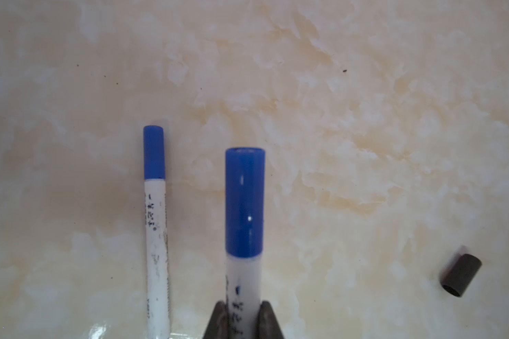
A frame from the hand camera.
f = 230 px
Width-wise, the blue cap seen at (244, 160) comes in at 0.5 in.
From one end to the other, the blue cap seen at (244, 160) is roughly 1.3 in.
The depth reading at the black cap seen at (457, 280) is 7.5 in.
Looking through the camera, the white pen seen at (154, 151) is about 6.1 in away.
